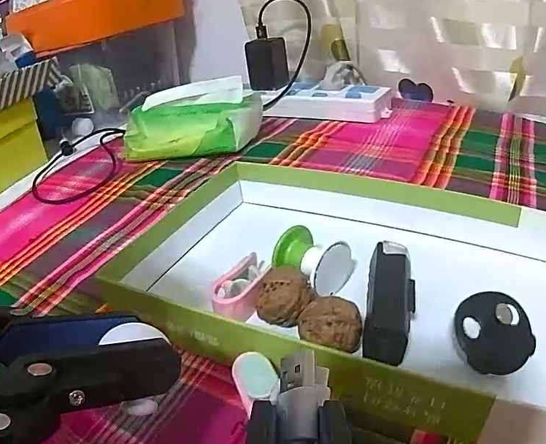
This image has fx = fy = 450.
depth to the orange bin located at (x=98, y=9) - 52.8 centimetres.
the spot at (x=64, y=193) range from camera - 44.0 centimetres.
measured distance the orange bin located at (x=98, y=9) to the spot at (x=451, y=393) - 60.2 centimetres.
depth reading for the spot at (x=451, y=393) - 14.7 centimetres.
